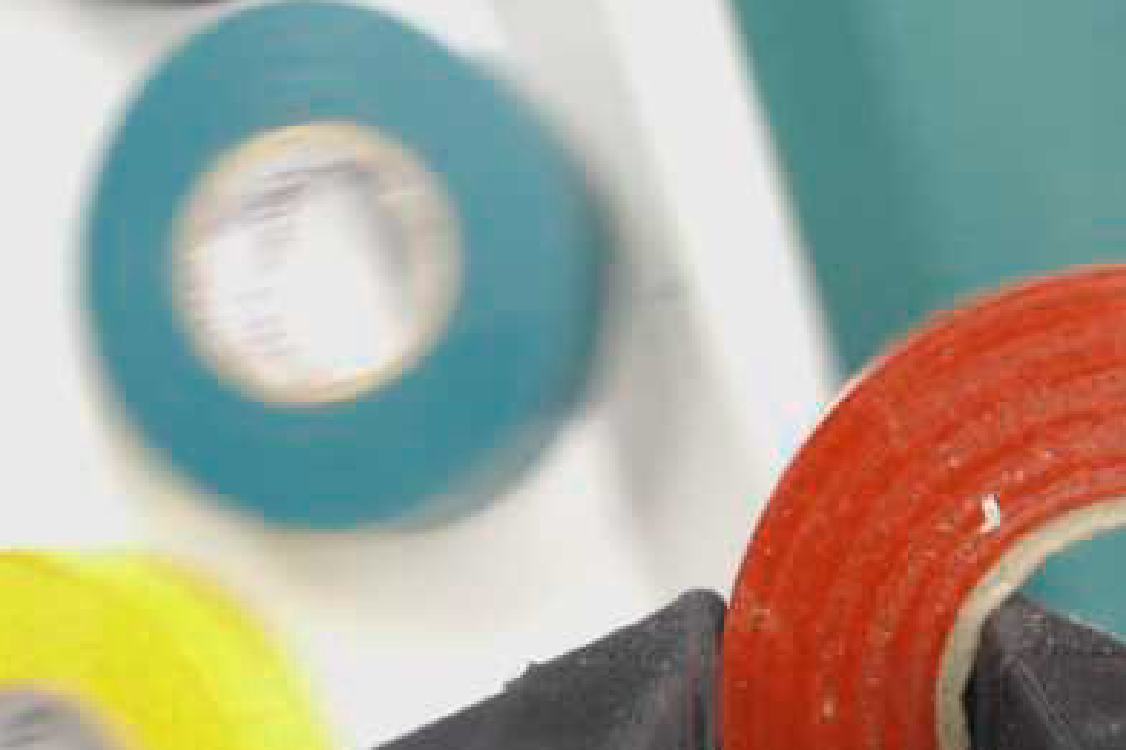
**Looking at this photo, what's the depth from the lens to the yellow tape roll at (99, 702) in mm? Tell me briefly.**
The depth is 250 millimeters.

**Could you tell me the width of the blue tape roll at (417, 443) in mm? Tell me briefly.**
Looks like 72 millimeters.

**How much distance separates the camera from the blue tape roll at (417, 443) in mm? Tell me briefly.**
Close to 238 millimeters.

